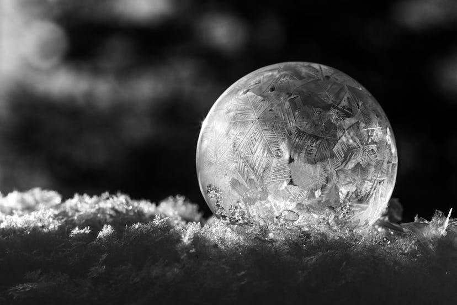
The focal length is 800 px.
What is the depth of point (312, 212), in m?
0.202
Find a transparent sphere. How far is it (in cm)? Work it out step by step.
Pixel: (297, 148)
Opposite edges: (198, 143), (395, 153)
Size in the image = √((395 - 198)² + (153 - 143)²) = 197 px
Actual size ≈ 5.0 cm
Depth = focal length × actual size / size in the image = 800 × 5.0 / 197 = 20.3 cm
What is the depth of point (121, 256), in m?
0.191
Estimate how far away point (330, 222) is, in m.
0.202
